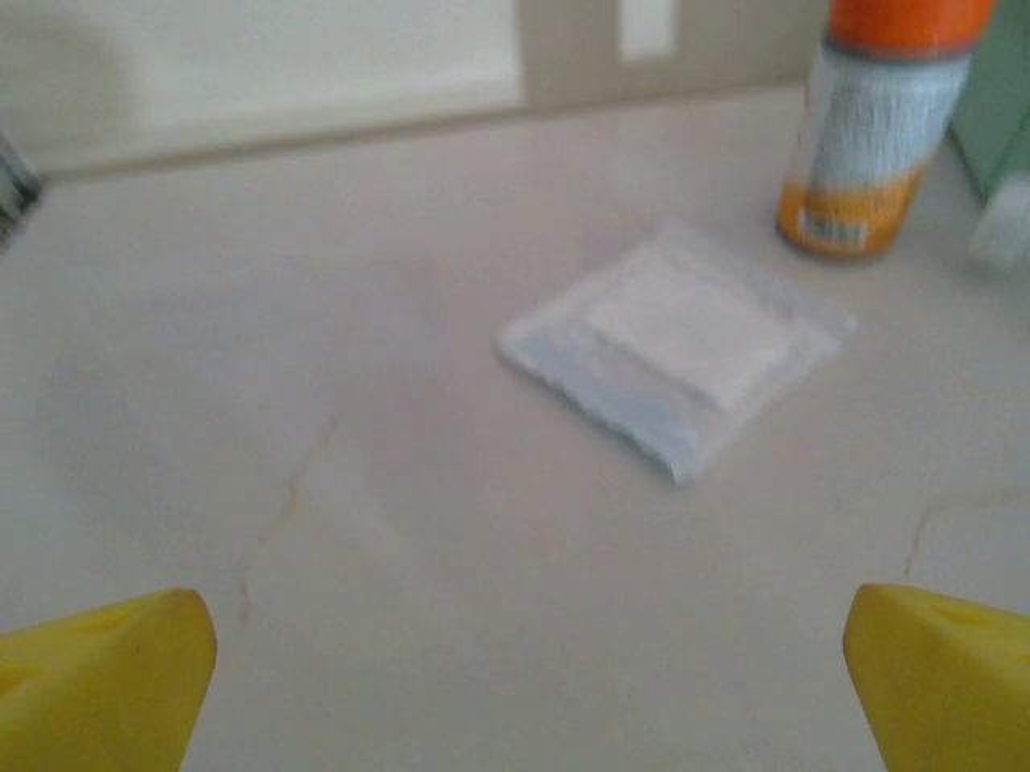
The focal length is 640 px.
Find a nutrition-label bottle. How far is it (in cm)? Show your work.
Position in the image: (889, 76)
Edge pixels: (806, 93), (942, 139)
Apparent size = sqrt((942 - 806)**2 + (139 - 93)**2) = 144 px
Real size ~ 5.3 cm
Depth = focal length * real size / apparent size = 640 * 5.3 / 144 = 23.6 cm
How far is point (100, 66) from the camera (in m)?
0.39
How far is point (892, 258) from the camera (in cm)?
27.8
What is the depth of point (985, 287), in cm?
26.2
